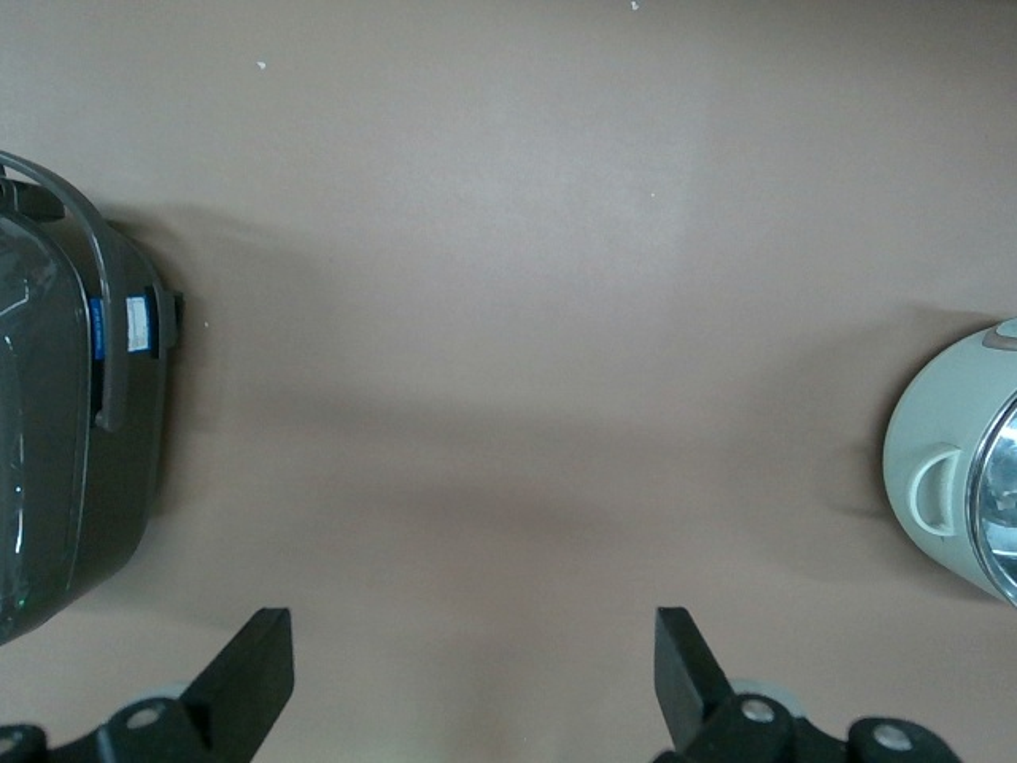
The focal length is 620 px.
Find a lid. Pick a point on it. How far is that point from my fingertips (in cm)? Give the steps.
Where the fingertips would meet: pixel (474, 621), depth ≈ 16.4 cm
Lid: pixel (43, 321), depth ≈ 43.1 cm
Forward = object depth − fingertip depth = 43.1 − 16.4 = 26.7 cm
Right of the fingertips ≈ -32.2 cm
Down from the fingertips ≈ -10.9 cm
Total distance = √(forward² + right² + down²) = √(26.7² + (-32.2)² + (-10.9)²) = 43.2 cm
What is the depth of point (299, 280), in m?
0.58
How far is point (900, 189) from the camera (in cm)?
55.7
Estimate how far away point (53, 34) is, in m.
0.55
